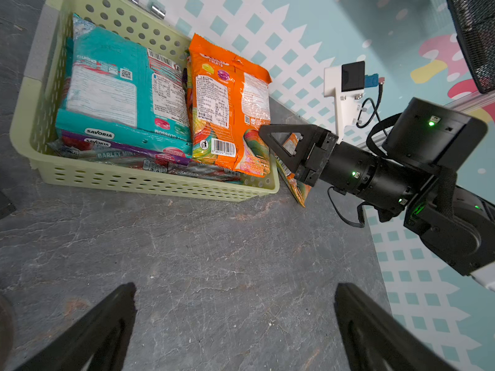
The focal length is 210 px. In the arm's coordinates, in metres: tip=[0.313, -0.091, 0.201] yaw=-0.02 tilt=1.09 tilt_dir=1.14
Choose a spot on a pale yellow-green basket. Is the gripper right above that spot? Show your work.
Pale yellow-green basket: at (119, 16)
Going straight down, the gripper lands at: (127, 297)
Gap right in the image ≈ -0.091 m
Gap up in the image ≈ 0.293 m
Image right, in the arm's axes = (cos(yaw), sin(yaw)) = (cos(-0.02), sin(-0.02)) = (1.000, -0.020)
Image up, in the arm's axes = (-sin(yaw), cos(yaw)) = (0.020, 1.000)
Move = gap right * image right + gap up * image up = -0.091 * (1.000, -0.020) + 0.293 * (0.020, 1.000) = (-0.085, 0.295) m
Target = tip + move = (0.313, -0.091) + (-0.085, 0.295) = (0.228, 0.204) m
Length of the move = sqrt((-0.085)^2 + 0.295^2) = 0.307 m
Lined up (within 0.02 m)? 0.307 >= 0.02, so no
